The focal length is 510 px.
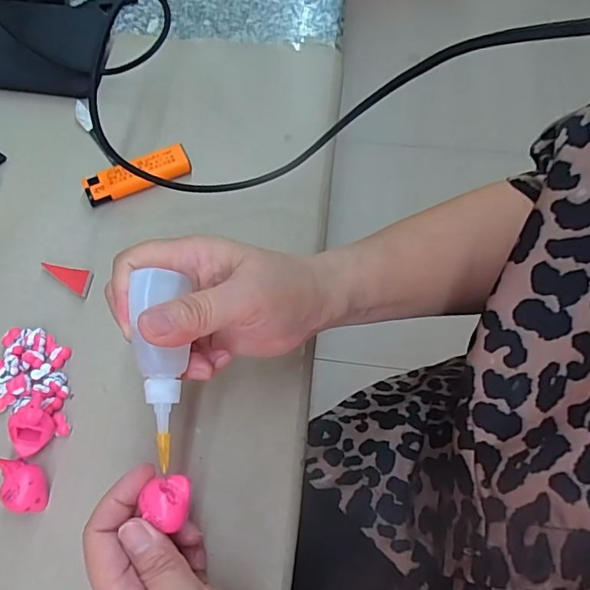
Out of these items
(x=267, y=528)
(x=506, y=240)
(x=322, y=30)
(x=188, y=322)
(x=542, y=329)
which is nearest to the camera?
(x=188, y=322)

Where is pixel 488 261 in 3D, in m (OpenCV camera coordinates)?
(0.112, -0.019, 0.325)

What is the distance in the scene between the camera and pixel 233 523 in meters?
0.277

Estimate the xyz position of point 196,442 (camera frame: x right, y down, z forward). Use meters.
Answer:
(-0.060, 0.089, 0.294)

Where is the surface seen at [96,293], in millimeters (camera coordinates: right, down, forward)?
(-139, -1, 334)

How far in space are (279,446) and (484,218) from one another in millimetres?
186

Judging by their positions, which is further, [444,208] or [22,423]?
[444,208]

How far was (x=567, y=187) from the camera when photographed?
0.236 m

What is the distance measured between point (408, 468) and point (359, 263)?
18.4 centimetres

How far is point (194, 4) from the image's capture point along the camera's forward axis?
477mm

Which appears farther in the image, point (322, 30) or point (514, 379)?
point (322, 30)

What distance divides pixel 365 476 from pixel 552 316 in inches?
7.83

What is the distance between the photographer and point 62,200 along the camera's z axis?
0.366m

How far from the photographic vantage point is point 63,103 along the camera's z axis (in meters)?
0.410

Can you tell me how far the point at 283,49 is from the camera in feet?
1.464

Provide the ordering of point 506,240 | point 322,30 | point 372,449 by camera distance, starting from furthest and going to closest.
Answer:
point 322,30
point 372,449
point 506,240

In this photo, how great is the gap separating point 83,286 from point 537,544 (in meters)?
0.286

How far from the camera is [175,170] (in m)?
0.374

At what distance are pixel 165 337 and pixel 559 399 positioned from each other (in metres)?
0.172

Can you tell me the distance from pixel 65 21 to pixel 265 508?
1.378 ft

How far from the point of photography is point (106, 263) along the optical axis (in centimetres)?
34.6

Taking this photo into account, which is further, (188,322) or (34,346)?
(34,346)

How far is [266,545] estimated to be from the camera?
0.275 metres
